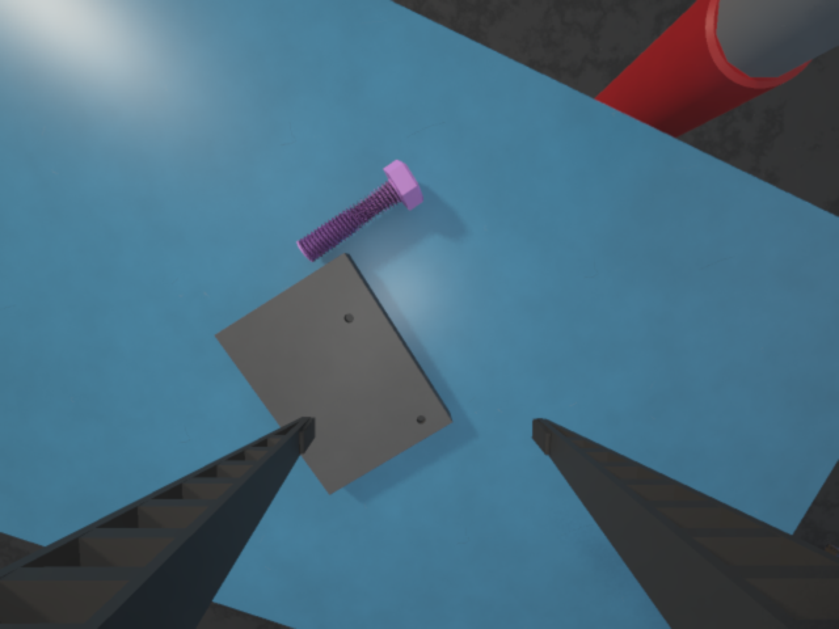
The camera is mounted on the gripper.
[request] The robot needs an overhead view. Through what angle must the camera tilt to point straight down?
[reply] 8 degrees
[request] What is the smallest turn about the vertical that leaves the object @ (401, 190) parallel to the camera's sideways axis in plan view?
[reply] 33 degrees
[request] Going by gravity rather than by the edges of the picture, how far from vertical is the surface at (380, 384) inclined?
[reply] 90 degrees
